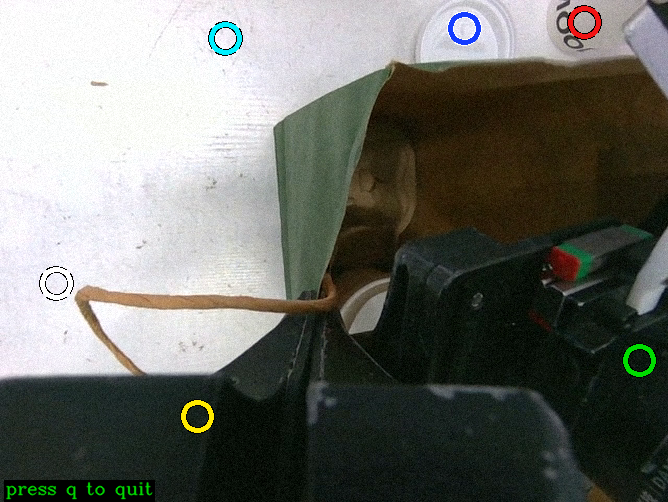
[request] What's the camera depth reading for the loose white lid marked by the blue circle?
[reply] 0.369 metres
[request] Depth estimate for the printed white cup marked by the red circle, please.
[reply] 0.355 metres
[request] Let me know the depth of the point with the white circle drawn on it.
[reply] 0.342 metres
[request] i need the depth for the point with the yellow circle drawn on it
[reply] 0.032 metres
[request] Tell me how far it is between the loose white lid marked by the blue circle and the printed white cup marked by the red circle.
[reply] 0.102 metres
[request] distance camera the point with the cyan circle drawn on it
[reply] 0.332 metres
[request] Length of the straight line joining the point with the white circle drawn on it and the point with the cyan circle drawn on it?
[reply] 0.247 metres
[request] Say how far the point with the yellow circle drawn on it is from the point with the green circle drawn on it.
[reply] 0.102 metres
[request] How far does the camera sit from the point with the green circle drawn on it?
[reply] 0.093 metres
